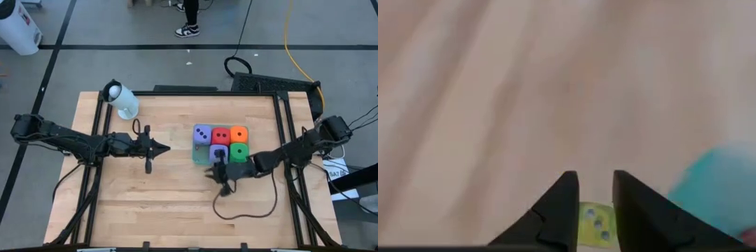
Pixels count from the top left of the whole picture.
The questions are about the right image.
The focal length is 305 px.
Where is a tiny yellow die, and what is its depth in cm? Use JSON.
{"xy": [593, 224], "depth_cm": 18.6}
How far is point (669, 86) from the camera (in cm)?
26.5
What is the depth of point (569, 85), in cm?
23.9
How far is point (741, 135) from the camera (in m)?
0.255
